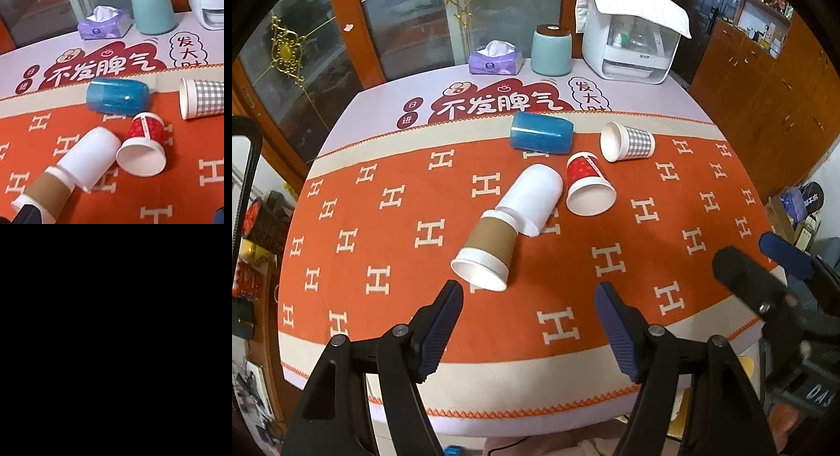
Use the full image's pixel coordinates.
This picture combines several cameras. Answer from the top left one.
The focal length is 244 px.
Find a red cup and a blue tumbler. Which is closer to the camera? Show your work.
Red cup: at (143, 144), depth ≈ 33.3 cm
Blue tumbler: at (117, 96), depth ≈ 43.8 cm
Comparison: 33.3 < 43.8
Closer to the camera: red cup
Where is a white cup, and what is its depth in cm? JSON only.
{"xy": [91, 158], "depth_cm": 36.7}
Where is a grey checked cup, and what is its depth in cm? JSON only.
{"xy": [206, 98], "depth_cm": 37.9}
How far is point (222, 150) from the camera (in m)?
0.377
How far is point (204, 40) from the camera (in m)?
0.578
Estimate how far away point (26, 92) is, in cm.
62.0
